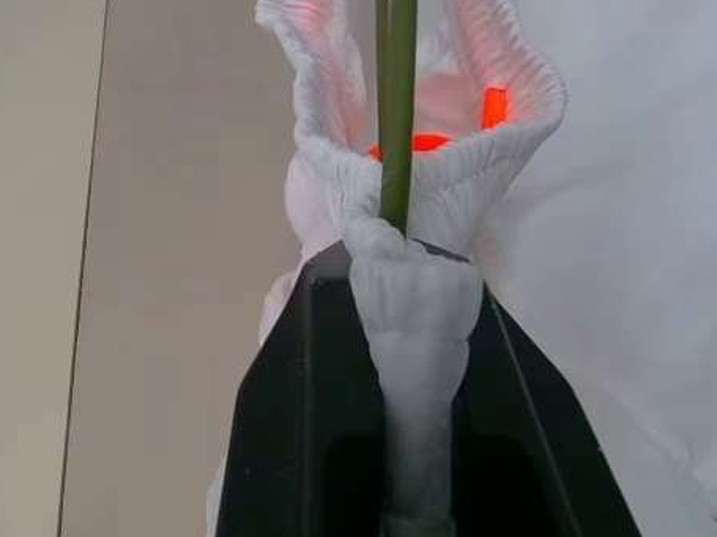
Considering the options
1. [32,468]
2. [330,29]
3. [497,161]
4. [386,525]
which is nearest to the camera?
[386,525]

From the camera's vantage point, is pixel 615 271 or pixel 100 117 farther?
pixel 100 117

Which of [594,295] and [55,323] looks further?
[55,323]

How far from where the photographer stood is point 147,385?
0.906 feet

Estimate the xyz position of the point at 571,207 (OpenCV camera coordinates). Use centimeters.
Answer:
(7.7, -2.3, 22.8)

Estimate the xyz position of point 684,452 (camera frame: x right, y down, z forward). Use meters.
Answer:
(0.097, 0.055, 0.193)

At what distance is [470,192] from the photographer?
0.283 feet

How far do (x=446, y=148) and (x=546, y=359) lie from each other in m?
0.032

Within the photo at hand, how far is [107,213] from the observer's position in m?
0.329

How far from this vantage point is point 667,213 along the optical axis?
218 mm

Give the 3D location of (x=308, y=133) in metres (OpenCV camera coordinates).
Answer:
(-0.008, -0.021, 0.093)

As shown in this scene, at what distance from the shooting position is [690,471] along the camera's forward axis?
0.626 feet

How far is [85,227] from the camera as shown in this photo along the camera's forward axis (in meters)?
0.333

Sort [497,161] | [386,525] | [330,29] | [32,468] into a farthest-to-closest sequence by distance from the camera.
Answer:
1. [32,468]
2. [330,29]
3. [497,161]
4. [386,525]

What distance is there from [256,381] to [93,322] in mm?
272

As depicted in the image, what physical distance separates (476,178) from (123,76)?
0.348 metres

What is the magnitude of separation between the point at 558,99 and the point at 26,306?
30.9 cm

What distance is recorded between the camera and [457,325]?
6.2 cm

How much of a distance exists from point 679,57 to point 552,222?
0.287 feet

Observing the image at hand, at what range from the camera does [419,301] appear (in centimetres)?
6.1

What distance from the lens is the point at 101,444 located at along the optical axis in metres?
0.273

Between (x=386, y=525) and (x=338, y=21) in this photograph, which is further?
(x=338, y=21)

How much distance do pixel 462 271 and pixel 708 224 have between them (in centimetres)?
18.6
